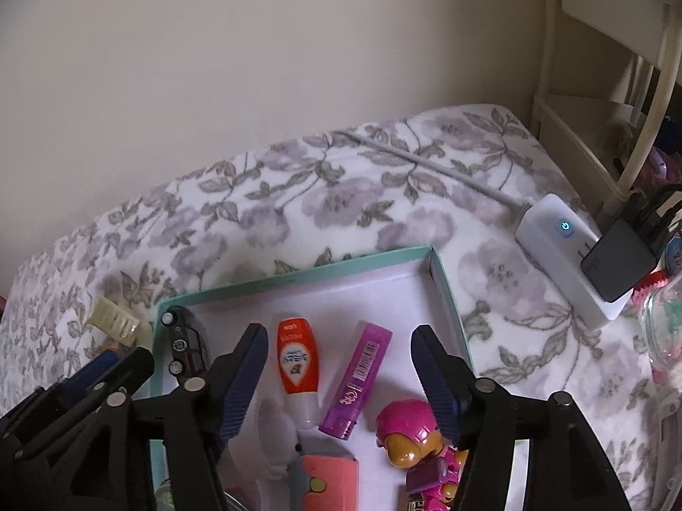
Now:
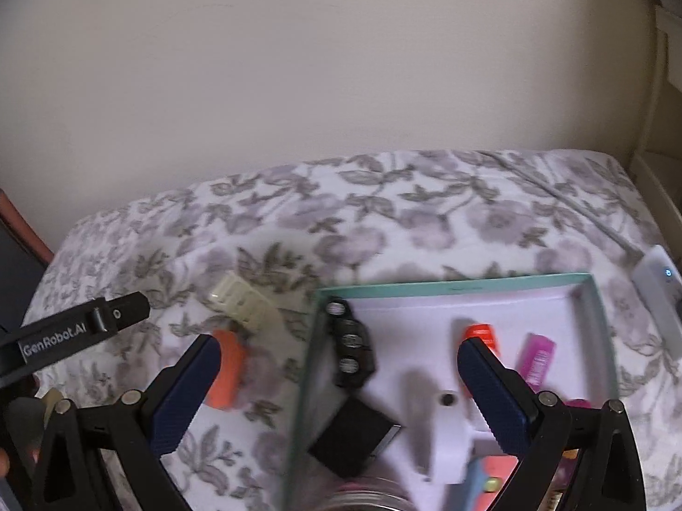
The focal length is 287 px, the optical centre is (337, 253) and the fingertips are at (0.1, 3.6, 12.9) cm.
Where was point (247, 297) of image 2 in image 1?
[117, 317]
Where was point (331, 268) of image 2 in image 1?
[183, 279]
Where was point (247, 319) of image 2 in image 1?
[121, 336]
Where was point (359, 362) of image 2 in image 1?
[184, 364]
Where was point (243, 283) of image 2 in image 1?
[113, 305]
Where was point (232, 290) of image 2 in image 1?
[105, 313]
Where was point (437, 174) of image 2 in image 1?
[282, 166]
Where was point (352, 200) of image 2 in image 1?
[206, 209]
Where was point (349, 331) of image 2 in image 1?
[178, 336]
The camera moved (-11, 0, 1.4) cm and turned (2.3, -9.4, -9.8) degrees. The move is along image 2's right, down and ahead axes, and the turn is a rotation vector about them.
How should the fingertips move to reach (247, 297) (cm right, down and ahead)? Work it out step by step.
In image 1: (117, 317)
Lens distortion: too large to triangulate
Estimated depth ≈ 22.8 cm
Right of the camera ≈ -7.4 cm
Down from the camera ≈ 3.7 cm
From the fingertips = (right, down, depth) - fingertips = (-7.4, 3.7, 22.8) - (0.1, 3.6, 12.9) = (-7.5, 0.1, 9.9) cm
Between the fingers? no
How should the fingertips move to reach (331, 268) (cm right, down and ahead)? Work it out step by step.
In image 1: (183, 279)
Lens distortion: too large to triangulate
Estimated depth ≈ 26.9 cm
Right of the camera = (x - centre x) × depth / focal length = (331 - 337) × 26.9 / 287 = -0.6 cm
Down from the camera = (y - centre y) × depth / focal length = (268 - 253) × 26.9 / 287 = 1.4 cm
From the fingertips = (right, down, depth) - fingertips = (-0.6, 1.4, 26.9) - (0.1, 3.6, 12.9) = (-0.7, -2.2, 14.0) cm
Between the fingers? no
